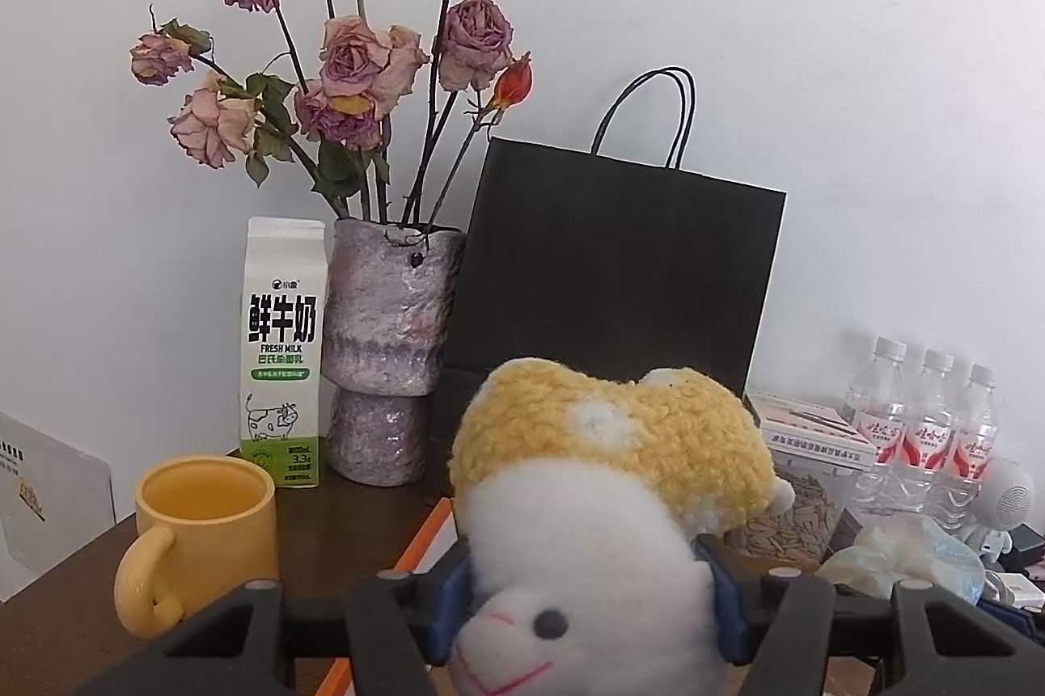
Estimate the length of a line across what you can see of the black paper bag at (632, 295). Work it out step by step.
True span ~ 24.9 cm
Endpoints: (463, 260), (759, 322)
Span in the image = sqrt((759 - 463)**2 + (322 - 260)**2) = 302 px
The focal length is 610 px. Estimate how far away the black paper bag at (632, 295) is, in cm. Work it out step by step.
Distance = focal length * true span / span in the image = 610 * 24.9 / 302 = 50.3 cm
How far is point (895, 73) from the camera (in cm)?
52.0
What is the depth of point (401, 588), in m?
0.101
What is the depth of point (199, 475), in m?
0.346
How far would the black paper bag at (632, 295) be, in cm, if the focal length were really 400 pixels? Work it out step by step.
Distance = focal length * true span / span in the image = 400 * 24.9 / 302 = 33.0 cm
